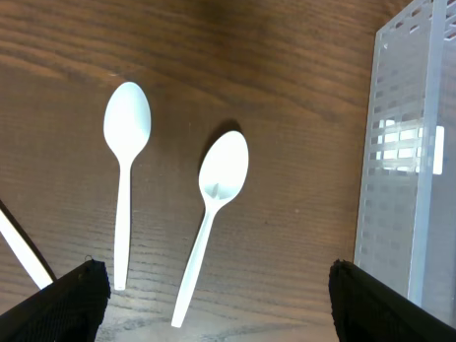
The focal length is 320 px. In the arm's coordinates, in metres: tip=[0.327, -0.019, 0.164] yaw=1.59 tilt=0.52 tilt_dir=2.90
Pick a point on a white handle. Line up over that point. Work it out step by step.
White handle: at (17, 242)
Spot straight below the gripper: (182, 215)
Offset right in the image: about -0.129 m
Offset up in the image: about -0.022 m
Image right, in the arm's axes = (cos(yaw), sin(yaw)) = (cos(1.59), sin(1.59)) = (-0.019, 1.000)
Image up, in the arm's axes = (-sin(yaw), cos(yaw)) = (-1.000, -0.019)
Move = offset right * image right + offset up * image up = -0.129 * (-0.019, 1.000) + (-0.022) * (-1.000, -0.019) = (0.024, -0.129) m
Goal = tip + move = (0.327, -0.019) + (0.024, -0.129) = (0.351, -0.148) m
Distance to move = sqrt(0.024^2 + (-0.129)^2) = 0.131 m
Already lined up (within 0.02 m)? 0.131 >= 0.02, so no
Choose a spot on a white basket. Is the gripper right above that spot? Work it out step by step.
White basket: at (441, 244)
Spot straight below the gripper: (182, 215)
Offset right in the image: about 0.245 m
Offset up in the image: about -0.030 m
Image right, in the arm's axes = (cos(yaw), sin(yaw)) = (cos(1.59), sin(1.59)) = (-0.019, 1.000)
Image up, in the arm's axes = (-sin(yaw), cos(yaw)) = (-1.000, -0.019)
Move = offset right * image right + offset up * image up = 0.245 * (-0.019, 1.000) + (-0.030) * (-1.000, -0.019) = (0.025, 0.246) m
Goal = tip + move = (0.327, -0.019) + (0.025, 0.246) = (0.352, 0.227) m
Distance to move = sqrt(0.025^2 + 0.246^2) = 0.247 m
Lined up (within 0.02 m)? 0.247 >= 0.02, so no
